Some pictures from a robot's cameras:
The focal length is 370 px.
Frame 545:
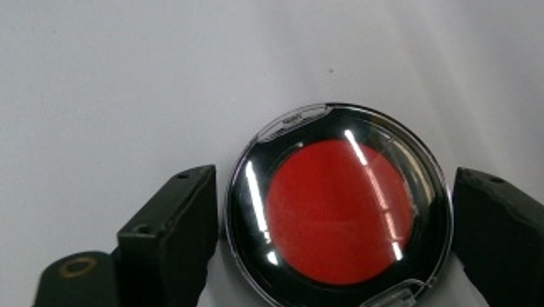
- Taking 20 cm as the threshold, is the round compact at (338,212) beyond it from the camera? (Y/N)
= N
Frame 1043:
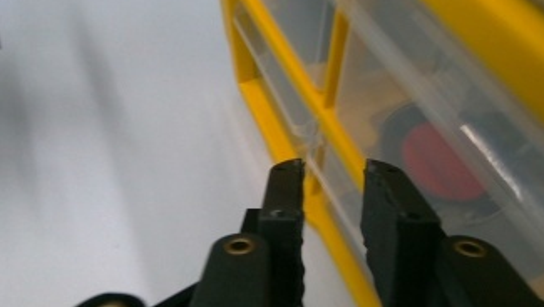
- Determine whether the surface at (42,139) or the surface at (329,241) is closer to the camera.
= surface at (329,241)
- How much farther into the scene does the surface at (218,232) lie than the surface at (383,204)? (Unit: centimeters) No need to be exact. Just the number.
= 19
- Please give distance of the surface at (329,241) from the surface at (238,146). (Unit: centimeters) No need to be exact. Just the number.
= 12
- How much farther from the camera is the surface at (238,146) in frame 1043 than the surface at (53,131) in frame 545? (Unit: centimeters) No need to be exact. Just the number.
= 19
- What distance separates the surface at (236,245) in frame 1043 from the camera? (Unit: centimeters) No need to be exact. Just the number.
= 7
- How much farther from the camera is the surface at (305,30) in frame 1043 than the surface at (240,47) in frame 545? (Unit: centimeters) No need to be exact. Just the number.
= 5
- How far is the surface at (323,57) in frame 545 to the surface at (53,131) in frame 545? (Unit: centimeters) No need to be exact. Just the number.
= 9
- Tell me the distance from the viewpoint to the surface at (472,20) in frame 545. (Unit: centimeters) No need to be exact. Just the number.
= 13
